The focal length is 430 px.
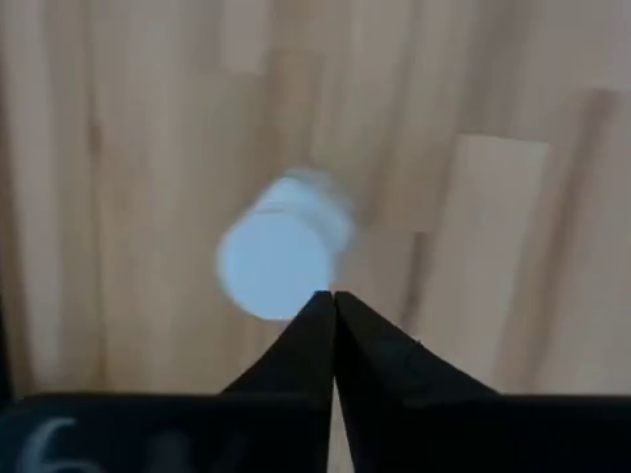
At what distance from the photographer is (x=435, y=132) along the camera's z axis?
8.06 inches

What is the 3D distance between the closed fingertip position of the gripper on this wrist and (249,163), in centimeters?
12.7

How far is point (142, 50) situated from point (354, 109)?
0.352 ft

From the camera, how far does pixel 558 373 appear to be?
0.769 ft

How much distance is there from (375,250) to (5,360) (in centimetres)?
24.0

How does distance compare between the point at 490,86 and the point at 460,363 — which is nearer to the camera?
the point at 490,86

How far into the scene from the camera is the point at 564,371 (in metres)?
0.23

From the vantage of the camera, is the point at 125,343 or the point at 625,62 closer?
the point at 625,62

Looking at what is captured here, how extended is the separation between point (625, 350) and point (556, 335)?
0.118 feet

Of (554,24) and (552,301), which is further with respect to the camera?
(552,301)

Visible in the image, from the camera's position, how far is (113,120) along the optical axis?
0.705 ft

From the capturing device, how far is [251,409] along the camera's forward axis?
0.04m

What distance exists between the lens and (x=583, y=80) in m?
0.19

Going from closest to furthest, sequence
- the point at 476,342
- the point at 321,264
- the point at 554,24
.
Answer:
the point at 321,264 < the point at 554,24 < the point at 476,342

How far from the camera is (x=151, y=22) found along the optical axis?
0.20 m

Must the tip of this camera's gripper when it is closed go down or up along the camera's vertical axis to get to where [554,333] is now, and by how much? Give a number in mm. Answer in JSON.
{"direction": "down", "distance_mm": 31}

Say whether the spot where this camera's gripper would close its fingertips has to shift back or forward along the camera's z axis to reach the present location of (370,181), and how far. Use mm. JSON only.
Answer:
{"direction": "forward", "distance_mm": 104}

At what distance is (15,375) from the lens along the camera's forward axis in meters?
0.27

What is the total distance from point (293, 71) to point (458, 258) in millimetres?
124

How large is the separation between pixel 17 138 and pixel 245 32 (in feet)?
0.45

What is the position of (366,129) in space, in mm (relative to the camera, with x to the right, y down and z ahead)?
(24, -52, 207)

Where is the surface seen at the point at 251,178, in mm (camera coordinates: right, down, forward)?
(-33, -30, 218)

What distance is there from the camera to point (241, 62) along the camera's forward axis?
20.3cm

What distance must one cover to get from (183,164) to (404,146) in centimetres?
11.2

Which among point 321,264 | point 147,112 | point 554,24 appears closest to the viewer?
point 321,264

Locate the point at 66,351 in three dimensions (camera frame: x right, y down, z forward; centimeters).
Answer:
(-15.5, 7.2, 25.7)

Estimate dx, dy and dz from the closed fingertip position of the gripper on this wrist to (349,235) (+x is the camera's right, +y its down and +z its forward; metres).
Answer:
(0.011, -0.020, 0.112)
